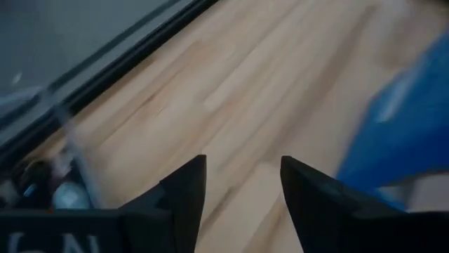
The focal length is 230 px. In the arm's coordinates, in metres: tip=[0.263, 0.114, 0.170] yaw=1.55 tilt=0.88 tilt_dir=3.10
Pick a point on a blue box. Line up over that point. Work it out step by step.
Blue box: at (406, 133)
Going straight down, the gripper lands at: (231, 224)
Gap right in the image ≈ 0.147 m
Gap up in the image ≈ 0.055 m
Image right, in the arm's axes = (cos(yaw), sin(yaw)) = (cos(1.55), sin(1.55)) = (0.021, 1.000)
Image up, in the arm's axes = (-sin(yaw), cos(yaw)) = (-1.000, 0.021)
Move = gap right × image right + gap up × image up = 0.147 × (0.021, 1.000) + 0.055 × (-1.000, 0.021) = (-0.052, 0.148) m
New position = tip + move = (0.263, 0.114) + (-0.052, 0.148) = (0.211, 0.262) m
Length of the move = √((-0.052)² + 0.148²) = 0.157 m
Already lined up (within 0.02 m)? 0.157 ≥ 0.02, so no
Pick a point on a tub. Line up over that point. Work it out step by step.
Tub: at (48, 183)
Going straight down, the gripper lands at: (231, 224)
Gap right in the image ≈ -0.223 m
Gap up in the image ≈ 0.042 m
Image right, in the arm's axes = (cos(yaw), sin(yaw)) = (cos(1.55), sin(1.55)) = (0.021, 1.000)
Image up, in the arm's axes = (-sin(yaw), cos(yaw)) = (-1.000, 0.021)
Move = gap right × image right + gap up × image up = -0.223 × (0.021, 1.000) + 0.042 × (-1.000, 0.021) = (-0.047, -0.222) m
New position = tip + move = (0.263, 0.114) + (-0.047, -0.222) = (0.216, -0.108) m
Length of the move = √((-0.047)² + (-0.222)²) = 0.227 m
Already lined up (within 0.02 m)? 0.227 ≥ 0.02, so no
